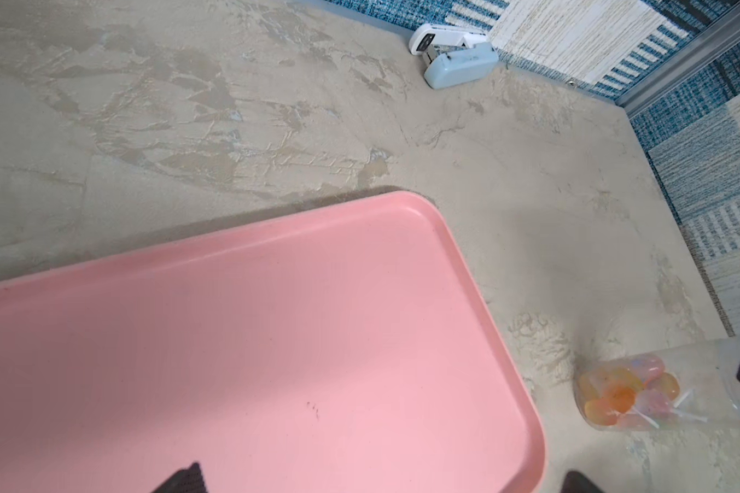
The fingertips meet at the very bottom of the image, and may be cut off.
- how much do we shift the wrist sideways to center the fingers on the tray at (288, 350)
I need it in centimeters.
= 5.4 left
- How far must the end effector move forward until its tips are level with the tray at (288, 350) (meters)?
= 0.109
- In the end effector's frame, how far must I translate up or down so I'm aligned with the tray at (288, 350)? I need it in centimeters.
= 3.9 down
